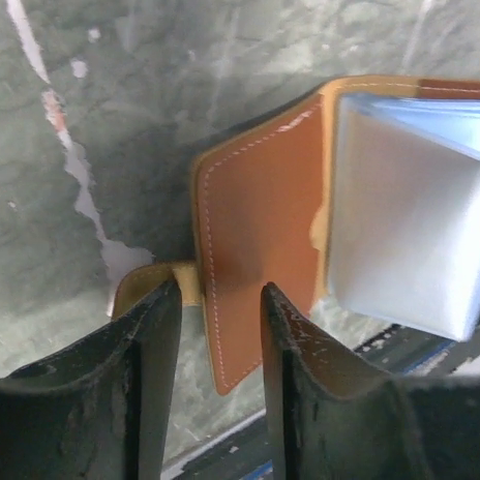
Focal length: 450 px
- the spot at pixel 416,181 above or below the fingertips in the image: above
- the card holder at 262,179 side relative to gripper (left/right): right
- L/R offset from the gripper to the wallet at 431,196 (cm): right: 7.2
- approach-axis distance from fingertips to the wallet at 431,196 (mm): 26
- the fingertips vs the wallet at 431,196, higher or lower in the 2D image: lower
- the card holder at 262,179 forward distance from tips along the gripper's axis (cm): 2.6
